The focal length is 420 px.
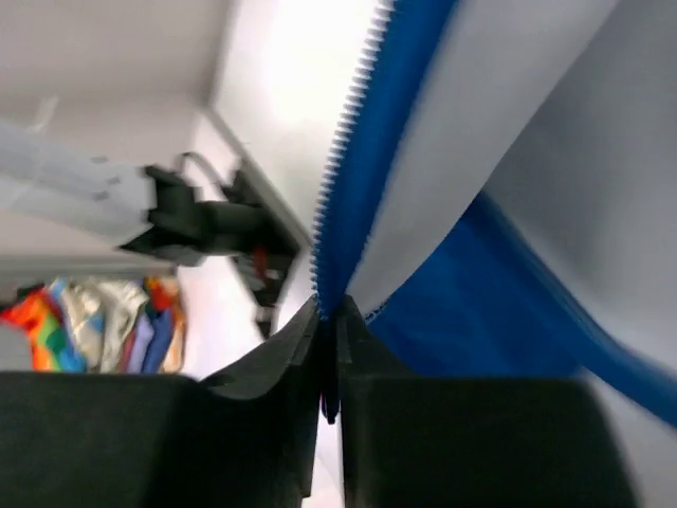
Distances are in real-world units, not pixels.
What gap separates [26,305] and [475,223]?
818 millimetres

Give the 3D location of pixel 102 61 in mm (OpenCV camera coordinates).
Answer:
(-344, -264, 574)

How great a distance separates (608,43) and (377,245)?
0.162 metres

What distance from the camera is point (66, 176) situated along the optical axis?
321mm

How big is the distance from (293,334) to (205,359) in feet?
2.005

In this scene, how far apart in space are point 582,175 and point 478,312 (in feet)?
0.319

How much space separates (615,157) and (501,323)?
0.106 meters

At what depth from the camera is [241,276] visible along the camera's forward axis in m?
0.531

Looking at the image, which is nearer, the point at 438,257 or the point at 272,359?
the point at 272,359

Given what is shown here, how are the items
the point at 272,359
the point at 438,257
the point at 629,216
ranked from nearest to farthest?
the point at 272,359 < the point at 629,216 < the point at 438,257

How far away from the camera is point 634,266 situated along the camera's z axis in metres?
0.189

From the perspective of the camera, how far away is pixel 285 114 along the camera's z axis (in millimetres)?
460

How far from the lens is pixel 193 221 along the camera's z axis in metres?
0.413

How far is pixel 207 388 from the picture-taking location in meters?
0.034

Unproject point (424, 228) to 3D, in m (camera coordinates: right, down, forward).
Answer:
(0.030, -0.009, 0.162)

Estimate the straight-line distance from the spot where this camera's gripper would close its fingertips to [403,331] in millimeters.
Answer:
146

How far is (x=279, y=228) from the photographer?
1.472 ft

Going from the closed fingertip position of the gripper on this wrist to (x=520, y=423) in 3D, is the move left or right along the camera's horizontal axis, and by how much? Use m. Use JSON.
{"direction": "right", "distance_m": 0.019}

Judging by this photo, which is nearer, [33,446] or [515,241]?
[33,446]

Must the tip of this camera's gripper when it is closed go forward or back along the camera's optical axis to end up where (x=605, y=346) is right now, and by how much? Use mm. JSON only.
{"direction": "forward", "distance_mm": 48}

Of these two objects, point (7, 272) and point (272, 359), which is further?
point (7, 272)

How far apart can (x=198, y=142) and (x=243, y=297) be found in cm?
30.9

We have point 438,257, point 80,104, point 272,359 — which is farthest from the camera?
point 80,104

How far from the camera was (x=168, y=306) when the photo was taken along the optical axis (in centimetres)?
72.4

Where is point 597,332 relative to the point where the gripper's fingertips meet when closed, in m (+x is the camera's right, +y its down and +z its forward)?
(0.127, 0.021, 0.051)

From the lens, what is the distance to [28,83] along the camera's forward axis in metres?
0.549

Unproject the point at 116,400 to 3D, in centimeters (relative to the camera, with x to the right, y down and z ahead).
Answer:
(-1.8, 1.2, 3.2)
